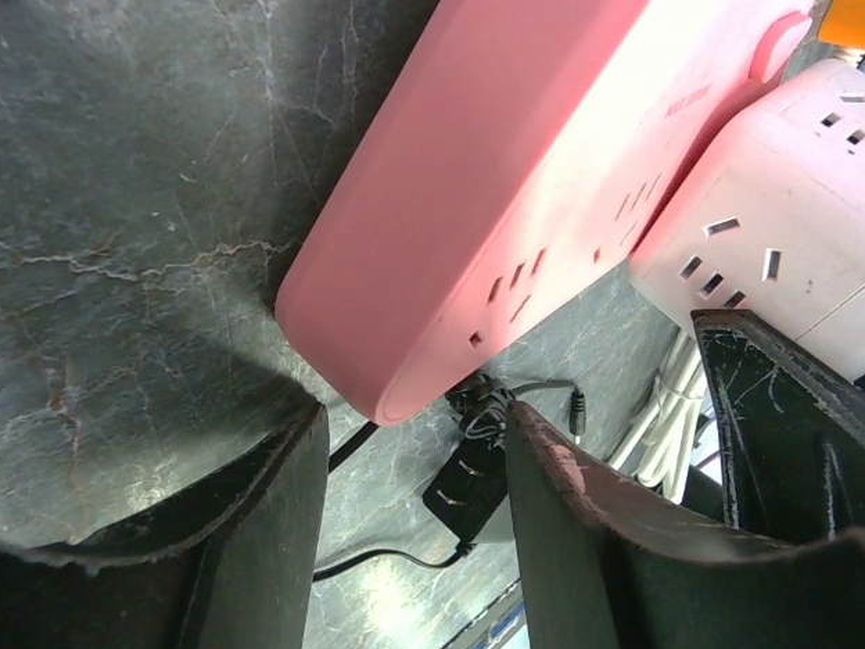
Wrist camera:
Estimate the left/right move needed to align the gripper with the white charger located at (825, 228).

Looks like 8.8 centimetres right.

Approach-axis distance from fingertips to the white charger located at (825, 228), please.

About 1.6 centimetres along the axis.

